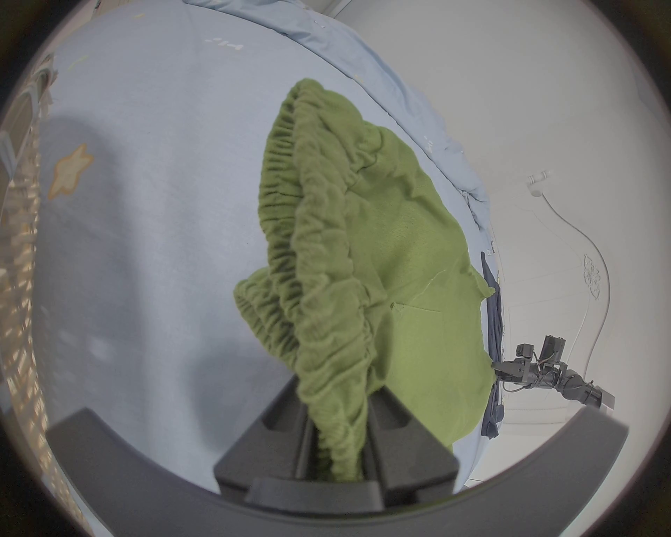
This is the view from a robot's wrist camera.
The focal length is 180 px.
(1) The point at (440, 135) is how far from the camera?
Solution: 40.3 centimeters
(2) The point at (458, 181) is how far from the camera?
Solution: 51.3 centimeters
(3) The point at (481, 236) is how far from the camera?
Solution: 70.5 centimeters
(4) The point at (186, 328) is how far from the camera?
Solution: 6.4 centimeters
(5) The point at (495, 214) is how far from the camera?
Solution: 92.5 centimeters
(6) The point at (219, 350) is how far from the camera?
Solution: 7.1 centimeters
